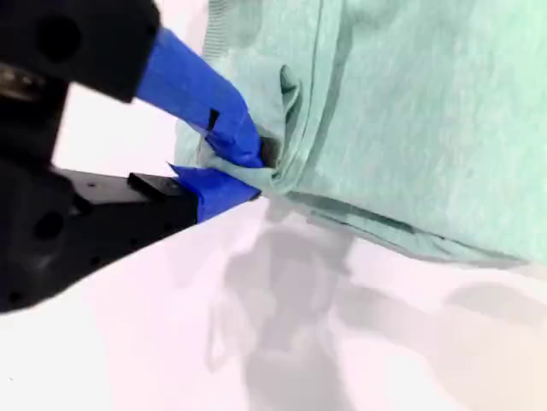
Input: Is the gap between the camera and the spot at pixel (421, 262) smaller than 20 cm?
A. No
B. Yes
Output: B.
Input: depth check: the spot at pixel (80, 121) vs the spot at pixel (440, 318), which is farther
A. the spot at pixel (440, 318)
B. the spot at pixel (80, 121)
Output: B.
Input: Looking at this photo, is the spot at pixel (438, 394) or the spot at pixel (243, 314) farther from where the picture was taken?
A. the spot at pixel (438, 394)
B. the spot at pixel (243, 314)
Output: B.
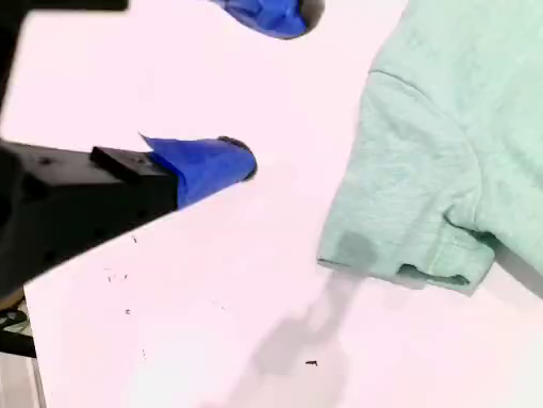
Input: Is the gap between the camera and the spot at pixel (191, 376) smaller than 40 cm?
A. Yes
B. No
Output: A.
Input: depth check: the spot at pixel (289, 355) vs the spot at pixel (52, 354), which is farther
A. the spot at pixel (52, 354)
B. the spot at pixel (289, 355)
Output: A.
Input: Looking at this photo, is the spot at pixel (361, 321) or the spot at pixel (191, 375) farther from where the picture was taken?
A. the spot at pixel (191, 375)
B. the spot at pixel (361, 321)
Output: A.
